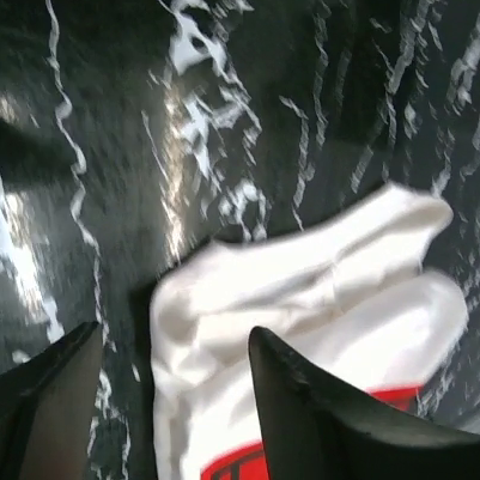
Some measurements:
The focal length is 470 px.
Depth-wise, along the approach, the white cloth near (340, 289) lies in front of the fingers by 12.3cm.
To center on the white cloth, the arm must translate right.
